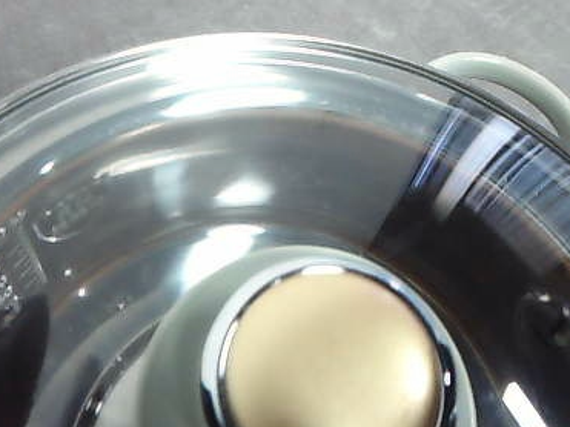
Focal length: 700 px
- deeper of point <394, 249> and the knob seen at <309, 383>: point <394, 249>
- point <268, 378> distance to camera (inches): 4.9
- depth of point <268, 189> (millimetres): 235
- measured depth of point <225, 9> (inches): 16.0
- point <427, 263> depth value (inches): 9.7
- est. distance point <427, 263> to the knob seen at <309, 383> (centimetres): 12.9
